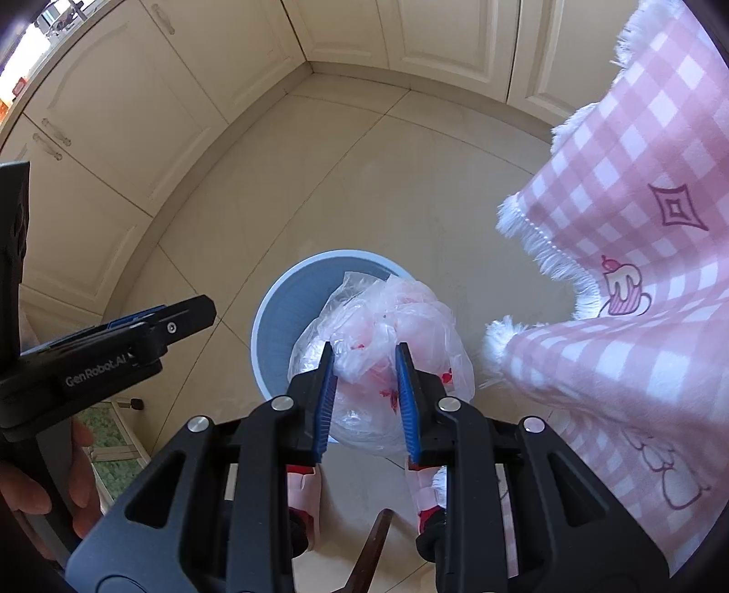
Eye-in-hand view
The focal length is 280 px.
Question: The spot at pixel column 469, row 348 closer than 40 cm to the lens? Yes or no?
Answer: no

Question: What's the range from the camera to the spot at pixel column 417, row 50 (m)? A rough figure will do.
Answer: Close to 0.62 m.

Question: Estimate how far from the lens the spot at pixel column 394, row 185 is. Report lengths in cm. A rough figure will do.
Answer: Maybe 69 cm.

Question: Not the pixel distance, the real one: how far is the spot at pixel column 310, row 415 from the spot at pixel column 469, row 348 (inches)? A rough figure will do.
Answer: 21 in or so.

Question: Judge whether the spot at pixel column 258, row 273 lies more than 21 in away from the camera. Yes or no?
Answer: yes

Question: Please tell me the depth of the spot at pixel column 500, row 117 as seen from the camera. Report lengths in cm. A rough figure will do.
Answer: Estimated at 69 cm.

